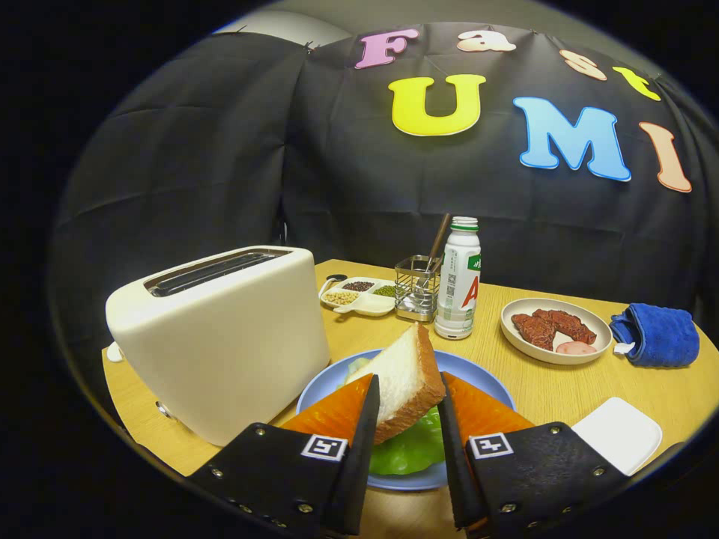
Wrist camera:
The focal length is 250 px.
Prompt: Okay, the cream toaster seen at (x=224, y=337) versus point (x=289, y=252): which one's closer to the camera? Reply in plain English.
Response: Between point (x=289, y=252) and the cream toaster seen at (x=224, y=337), the nearer to the camera turns out to be the cream toaster seen at (x=224, y=337).

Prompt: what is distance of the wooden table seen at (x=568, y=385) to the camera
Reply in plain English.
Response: Along the camera's viewing axis, the wooden table seen at (x=568, y=385) is 192 mm out.

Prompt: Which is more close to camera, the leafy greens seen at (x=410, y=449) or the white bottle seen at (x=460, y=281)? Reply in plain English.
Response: Of the leafy greens seen at (x=410, y=449) and the white bottle seen at (x=460, y=281), nearest the camera position is the leafy greens.

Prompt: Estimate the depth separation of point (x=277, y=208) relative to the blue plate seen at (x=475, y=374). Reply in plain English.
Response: Depth-wise, point (x=277, y=208) exceeds the blue plate seen at (x=475, y=374) by 723 mm.

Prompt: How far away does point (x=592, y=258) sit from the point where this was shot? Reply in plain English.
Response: The distance between the lens and point (x=592, y=258) is 448 mm.

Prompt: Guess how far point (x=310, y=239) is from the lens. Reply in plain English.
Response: In camera coordinates, point (x=310, y=239) has a depth of 924 mm.

